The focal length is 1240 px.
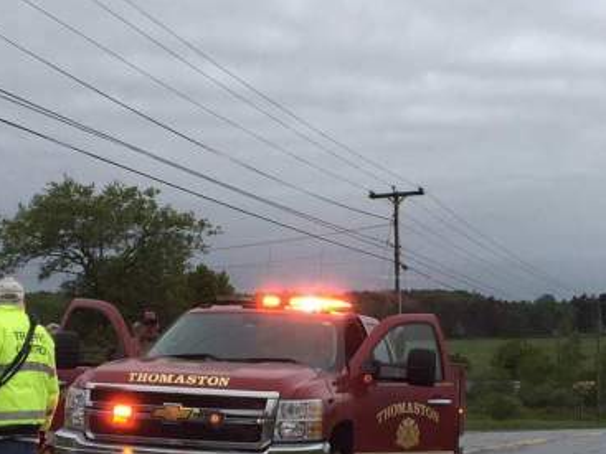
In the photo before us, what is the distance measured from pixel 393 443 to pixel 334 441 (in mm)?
1344

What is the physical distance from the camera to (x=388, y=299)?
5398 centimetres

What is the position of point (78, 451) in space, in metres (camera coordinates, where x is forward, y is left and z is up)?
(9.11, 1.64, -1.65)

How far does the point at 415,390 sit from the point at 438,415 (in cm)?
73

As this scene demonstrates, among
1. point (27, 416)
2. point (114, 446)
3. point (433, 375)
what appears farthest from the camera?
point (433, 375)

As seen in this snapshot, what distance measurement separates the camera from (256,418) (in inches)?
352

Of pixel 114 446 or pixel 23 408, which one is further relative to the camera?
pixel 114 446

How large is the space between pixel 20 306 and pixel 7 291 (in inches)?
5.0

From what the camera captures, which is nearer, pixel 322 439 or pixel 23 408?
pixel 23 408

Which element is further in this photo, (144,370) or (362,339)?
(362,339)

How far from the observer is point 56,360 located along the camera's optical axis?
9878mm

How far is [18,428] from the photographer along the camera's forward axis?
7624 mm

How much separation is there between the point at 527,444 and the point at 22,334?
67.6ft

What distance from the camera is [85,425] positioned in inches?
364

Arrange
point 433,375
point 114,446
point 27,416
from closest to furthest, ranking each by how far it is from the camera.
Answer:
point 27,416 → point 114,446 → point 433,375

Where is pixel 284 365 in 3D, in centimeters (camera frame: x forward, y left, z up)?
(984, 14, -110)

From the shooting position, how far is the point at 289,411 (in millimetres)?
9039

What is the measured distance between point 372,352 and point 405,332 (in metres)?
2.28

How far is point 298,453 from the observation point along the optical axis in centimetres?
895

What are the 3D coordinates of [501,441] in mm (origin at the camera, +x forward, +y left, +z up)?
(28803, -4614, -4998)

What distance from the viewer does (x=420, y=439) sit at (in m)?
11.5

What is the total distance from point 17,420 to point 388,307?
46528 mm

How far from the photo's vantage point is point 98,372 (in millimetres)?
9388
